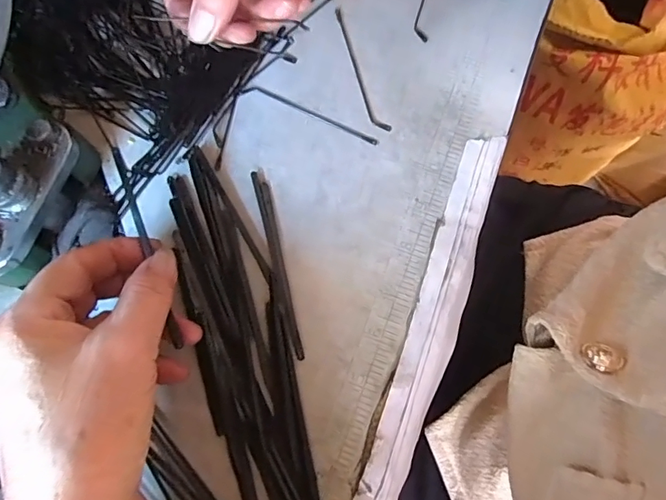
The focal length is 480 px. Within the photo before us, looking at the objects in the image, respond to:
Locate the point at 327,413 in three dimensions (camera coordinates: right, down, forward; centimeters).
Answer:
(-0.3, 8.3, 24.3)

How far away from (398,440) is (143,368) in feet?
0.416

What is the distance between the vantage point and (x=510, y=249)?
0.438 metres

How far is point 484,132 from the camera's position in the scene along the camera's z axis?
0.280 metres

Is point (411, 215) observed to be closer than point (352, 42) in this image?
Yes

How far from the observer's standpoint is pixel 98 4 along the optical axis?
0.292 meters

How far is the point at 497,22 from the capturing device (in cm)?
29.3

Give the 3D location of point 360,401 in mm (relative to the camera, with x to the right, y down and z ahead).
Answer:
(14, 78, 245)

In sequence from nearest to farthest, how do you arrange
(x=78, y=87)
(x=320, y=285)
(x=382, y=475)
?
1. (x=382, y=475)
2. (x=320, y=285)
3. (x=78, y=87)

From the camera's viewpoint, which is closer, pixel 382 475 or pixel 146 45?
pixel 382 475

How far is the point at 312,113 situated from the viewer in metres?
0.284

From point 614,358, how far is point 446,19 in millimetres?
216

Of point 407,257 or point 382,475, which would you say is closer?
point 382,475

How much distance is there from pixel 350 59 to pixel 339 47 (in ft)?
0.033

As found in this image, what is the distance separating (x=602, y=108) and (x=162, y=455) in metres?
0.572

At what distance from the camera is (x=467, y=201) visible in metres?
0.269

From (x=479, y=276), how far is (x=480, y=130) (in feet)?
0.585

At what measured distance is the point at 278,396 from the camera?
0.803 ft

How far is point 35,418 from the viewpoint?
0.529 feet

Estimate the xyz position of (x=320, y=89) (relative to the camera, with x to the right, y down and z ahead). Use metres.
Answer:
(-0.008, -0.097, 0.288)

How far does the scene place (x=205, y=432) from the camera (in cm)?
24.0

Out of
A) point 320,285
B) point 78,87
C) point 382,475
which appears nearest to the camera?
point 382,475

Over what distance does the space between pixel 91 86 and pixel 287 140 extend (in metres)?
0.123
